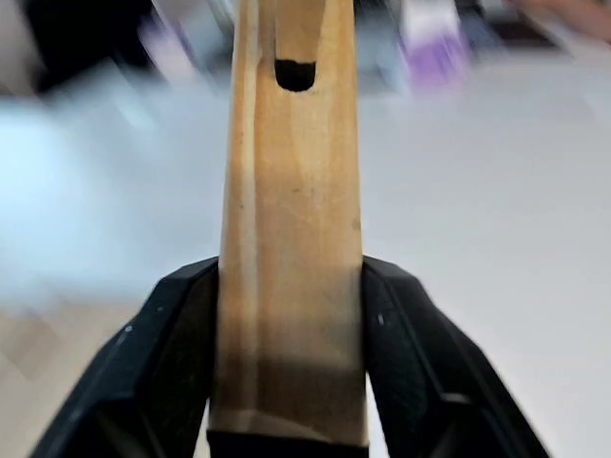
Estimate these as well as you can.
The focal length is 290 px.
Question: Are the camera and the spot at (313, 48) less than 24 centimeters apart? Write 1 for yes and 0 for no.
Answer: 1

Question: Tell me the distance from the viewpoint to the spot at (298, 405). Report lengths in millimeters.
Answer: 74 millimeters.

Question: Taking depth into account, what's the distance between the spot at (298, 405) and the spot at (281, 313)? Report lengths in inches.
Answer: 0.9 inches.

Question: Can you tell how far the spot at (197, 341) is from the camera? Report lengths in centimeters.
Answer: 7.0 centimeters.

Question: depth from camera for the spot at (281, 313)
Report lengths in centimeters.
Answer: 8.1 centimeters.

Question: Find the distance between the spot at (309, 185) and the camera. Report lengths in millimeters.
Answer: 93 millimeters.

